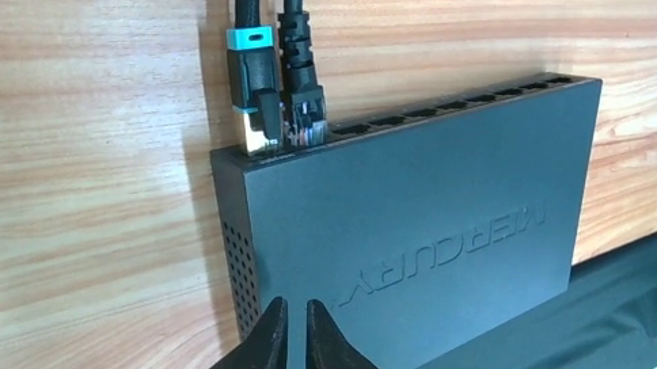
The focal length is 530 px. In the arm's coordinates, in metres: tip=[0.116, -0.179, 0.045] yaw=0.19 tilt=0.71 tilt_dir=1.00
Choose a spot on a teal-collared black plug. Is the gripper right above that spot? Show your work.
Teal-collared black plug: pixel (253, 65)
Going straight down, the gripper lands at: (271, 291)
Gap right in the image ≈ -0.001 m
Gap up in the image ≈ 0.064 m
Image right, in the arm's axes = (cos(yaw), sin(yaw)) = (cos(0.19), sin(0.19)) = (0.982, 0.189)
Image up, in the arm's axes = (-sin(yaw), cos(yaw)) = (-0.189, 0.982)
Move = gap right × image right + gap up × image up = -0.001 × (0.982, 0.189) + 0.064 × (-0.189, 0.982) = (-0.013, 0.063) m
Target = tip + move = (0.116, -0.179) + (-0.013, 0.063) = (0.103, -0.116) m
Length of the move = √((-0.013)² + 0.063²) = 0.064 m
Lined up (within 0.02 m)? 0.064 ≥ 0.02, so no
